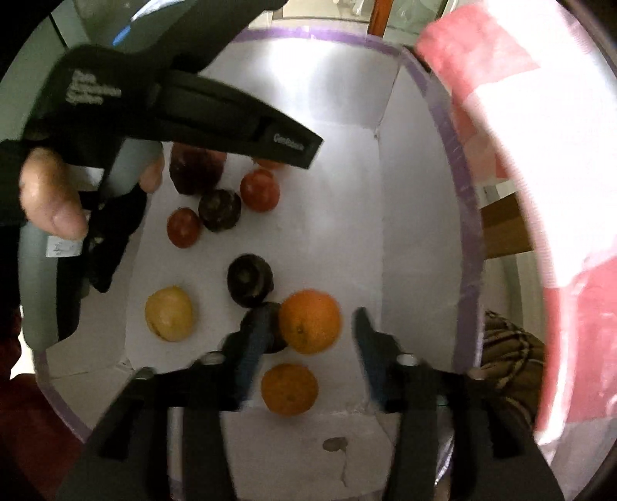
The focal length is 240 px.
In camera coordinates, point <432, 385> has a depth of 6 cm.
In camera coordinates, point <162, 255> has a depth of 19 cm.
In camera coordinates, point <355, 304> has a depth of 19 cm.
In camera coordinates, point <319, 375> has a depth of 17 cm.
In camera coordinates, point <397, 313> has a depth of 16 cm.
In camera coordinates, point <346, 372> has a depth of 18 cm.
